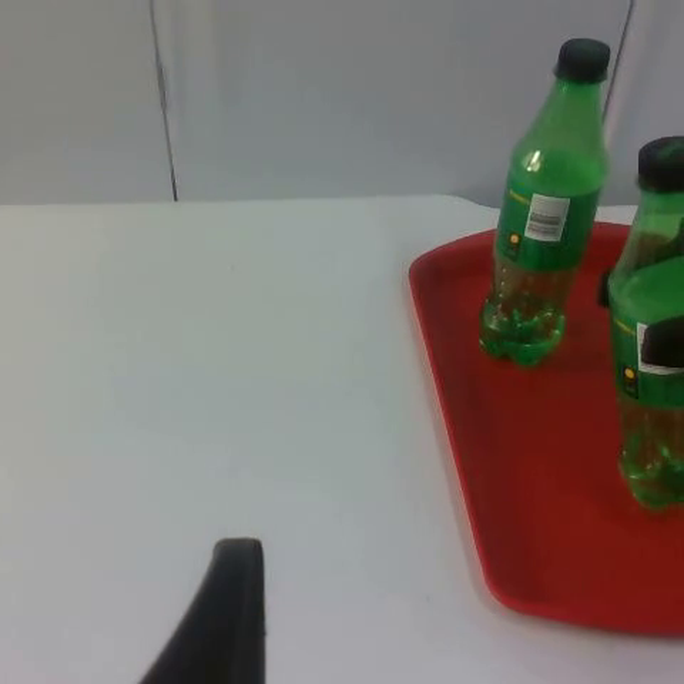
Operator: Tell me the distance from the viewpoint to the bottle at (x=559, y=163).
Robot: 21.8 inches.
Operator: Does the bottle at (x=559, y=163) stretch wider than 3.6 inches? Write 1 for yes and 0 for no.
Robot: 0
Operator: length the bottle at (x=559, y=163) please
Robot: 9.3 inches.
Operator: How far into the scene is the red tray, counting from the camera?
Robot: 21.3 inches.
